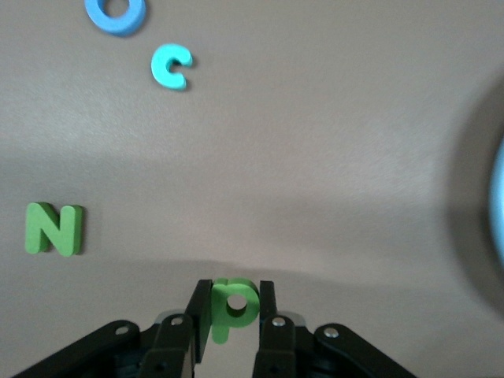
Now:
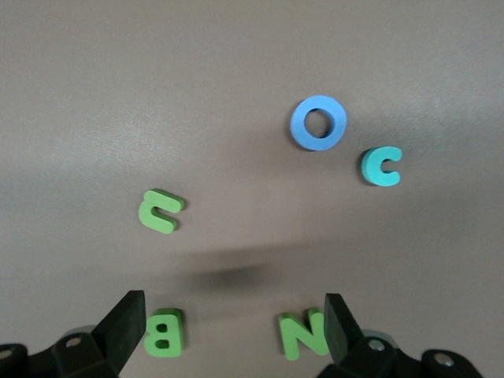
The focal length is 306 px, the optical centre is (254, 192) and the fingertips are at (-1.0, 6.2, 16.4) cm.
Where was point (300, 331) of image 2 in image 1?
[46, 221]
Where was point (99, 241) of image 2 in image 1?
out of view
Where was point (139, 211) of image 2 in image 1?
out of view
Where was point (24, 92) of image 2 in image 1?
out of view
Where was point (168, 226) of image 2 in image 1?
out of view
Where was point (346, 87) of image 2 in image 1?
out of view
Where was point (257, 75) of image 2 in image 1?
out of view
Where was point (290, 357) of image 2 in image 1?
[29, 250]
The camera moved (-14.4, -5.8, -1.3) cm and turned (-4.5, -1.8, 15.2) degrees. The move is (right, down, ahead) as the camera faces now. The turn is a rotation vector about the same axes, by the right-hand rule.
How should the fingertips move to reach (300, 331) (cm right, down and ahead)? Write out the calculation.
Match in image 1: (46, 221)
Lens distortion: small
With the camera's turn undone = (46, 221) rotated by (4.5, 1.8, -15.2) degrees = (73, 247)
Disparity in x = 73 - 300 = -227 px
Pixels from centre = 73 - 254 = -181 px
Depth = (focal length * move right - pixels from centre * move ahead) / disparity = (306 * (-14.4) - (-181) * (-1.3)) / (-227) = (-4406.4 - 235.3) / (-227) = -4641.7 / (-227) = 20.4 cm
Right of the camera = (x - centre x) * depth / focal length = (300 - 254) * 20.4 / 306 = 3.1 cm
Down from the camera = (y - centre y) * depth / focal length = (331 - 192) * 20.4 / 306 = 9.3 cm
From the fingertips = (right, down, depth) - fingertips = (3.1, 9.3, 20.4) - (-1.0, 6.2, 16.4) = (4.1, 3.1, 4.0) cm
If I closed now, would that point be between the fingertips? no
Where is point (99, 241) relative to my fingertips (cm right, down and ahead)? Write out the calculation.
Match in image 1: out of view, so can't triangulate
Estimated depth ~ 20.1 cm
Right of the camera = (x - centre x) * depth / focal length = (99 - 254) * 20.1 / 306 = -10.2 cm
Down from the camera = (y - centre y) * depth / focal length = (241 - 192) * 20.1 / 306 = 3.2 cm
From the fingertips = (right, down, depth) - fingertips = (-10.2, 3.2, 20.1) - (-1.0, 6.2, 16.4) = (-9.2, -3.0, 3.7) cm
If I closed now, would that point be between the fingertips? no
